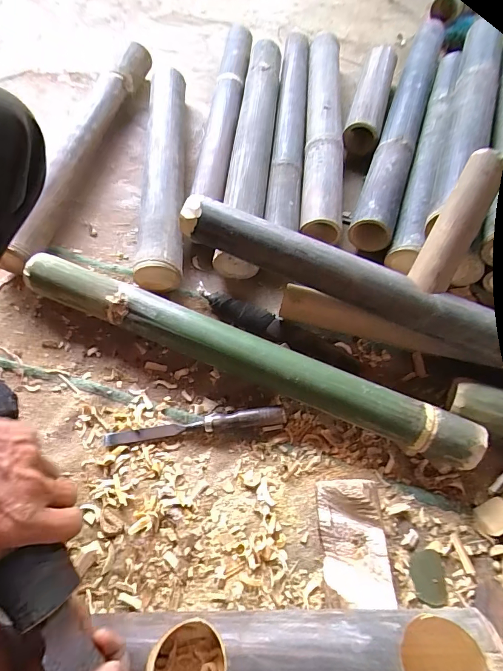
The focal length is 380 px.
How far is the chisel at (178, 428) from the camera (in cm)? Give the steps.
Endpoints: (103, 439), (285, 414)
True size: about 24.9 cm
Size in the image = sqrt((285 - 103)^2 + (439 - 414)^2) = 184 px
Distance = focal length * true size / size in the image = 380 * 24.9 / 184 = 51.4 cm
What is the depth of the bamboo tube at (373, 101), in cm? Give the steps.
Endpoints: (388, 45), (354, 156)
True size: about 25.0 cm
Size in the image = sqrt((388 - 354)^2 + (156 - 45)^2) = 116 px
Distance = focal length * true size / size in the image = 380 * 25.0 / 116 = 81.9 cm
